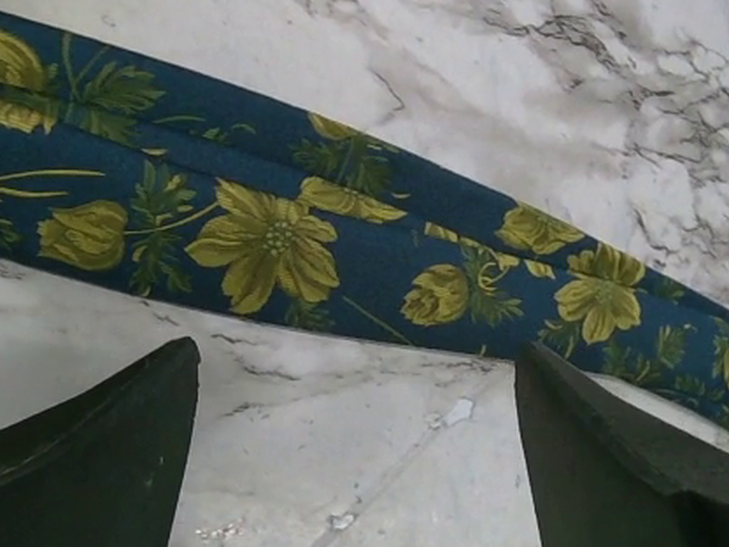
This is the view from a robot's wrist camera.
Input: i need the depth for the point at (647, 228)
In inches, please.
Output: Roughly 11.3 in from the viewpoint.
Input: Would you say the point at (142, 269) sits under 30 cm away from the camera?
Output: Yep
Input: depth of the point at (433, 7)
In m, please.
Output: Its depth is about 0.237 m.
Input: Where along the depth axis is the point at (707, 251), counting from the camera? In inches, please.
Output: Approximately 12.0 in.
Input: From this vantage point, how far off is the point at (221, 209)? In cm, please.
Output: 18.5 cm.
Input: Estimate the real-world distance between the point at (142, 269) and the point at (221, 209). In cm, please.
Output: About 2.6 cm apart.
